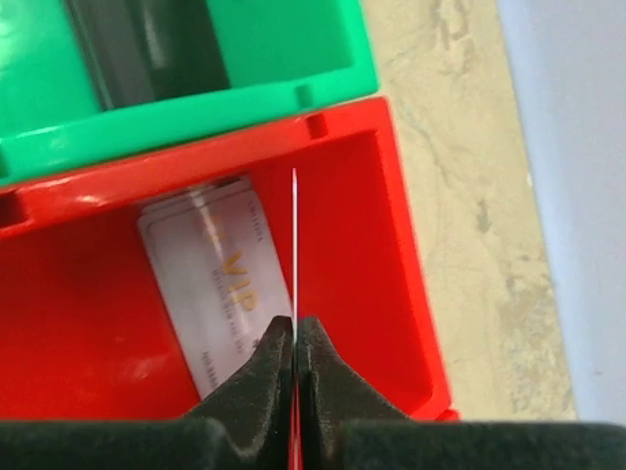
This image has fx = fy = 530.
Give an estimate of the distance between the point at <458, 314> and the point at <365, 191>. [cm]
approximately 17.8 cm

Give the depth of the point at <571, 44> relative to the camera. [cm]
approximately 38.0 cm

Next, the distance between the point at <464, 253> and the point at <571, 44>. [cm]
approximately 17.0 cm

